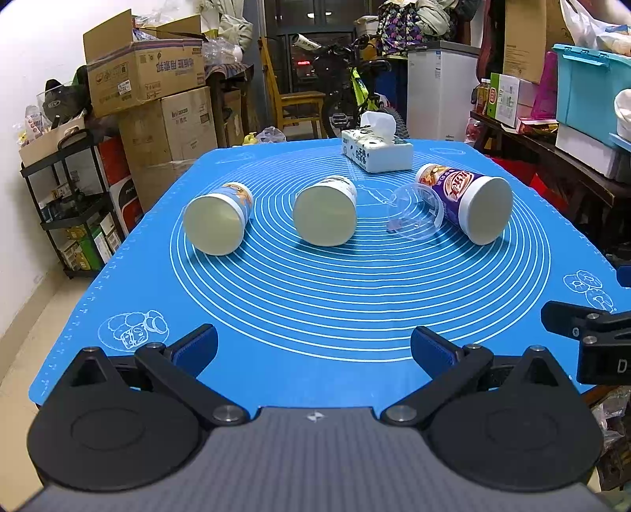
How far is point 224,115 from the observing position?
1391 mm

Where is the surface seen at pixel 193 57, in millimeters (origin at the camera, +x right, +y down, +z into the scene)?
(-520, -845, 955)

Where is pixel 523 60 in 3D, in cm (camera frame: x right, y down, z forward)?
(82.0, -78.5, 74.9)

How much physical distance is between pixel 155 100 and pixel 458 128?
4.854 ft

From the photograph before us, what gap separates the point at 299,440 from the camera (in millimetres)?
51

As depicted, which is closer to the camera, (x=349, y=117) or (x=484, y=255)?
(x=484, y=255)

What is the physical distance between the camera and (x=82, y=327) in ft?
0.745

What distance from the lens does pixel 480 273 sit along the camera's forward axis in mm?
267

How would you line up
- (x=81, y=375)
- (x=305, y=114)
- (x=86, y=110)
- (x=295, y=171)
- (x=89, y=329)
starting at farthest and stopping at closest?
(x=305, y=114), (x=86, y=110), (x=295, y=171), (x=89, y=329), (x=81, y=375)

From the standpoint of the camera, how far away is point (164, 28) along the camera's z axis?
911 millimetres

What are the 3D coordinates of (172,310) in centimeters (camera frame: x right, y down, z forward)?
(-13.4, 5.0, 24.9)

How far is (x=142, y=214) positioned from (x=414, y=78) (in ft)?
5.952

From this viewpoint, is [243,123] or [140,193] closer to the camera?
[140,193]

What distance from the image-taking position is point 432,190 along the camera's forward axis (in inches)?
13.31

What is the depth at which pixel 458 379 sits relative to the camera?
0.071 m

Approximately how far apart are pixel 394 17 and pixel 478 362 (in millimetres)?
2399

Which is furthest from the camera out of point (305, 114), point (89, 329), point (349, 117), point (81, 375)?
point (305, 114)

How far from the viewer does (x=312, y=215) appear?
0.303 meters

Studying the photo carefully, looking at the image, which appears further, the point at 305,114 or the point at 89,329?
the point at 305,114

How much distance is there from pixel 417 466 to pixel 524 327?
23.2 cm

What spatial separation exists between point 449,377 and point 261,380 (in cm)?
15.1

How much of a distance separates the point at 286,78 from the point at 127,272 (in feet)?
10.259

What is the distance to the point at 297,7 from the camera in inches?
91.99
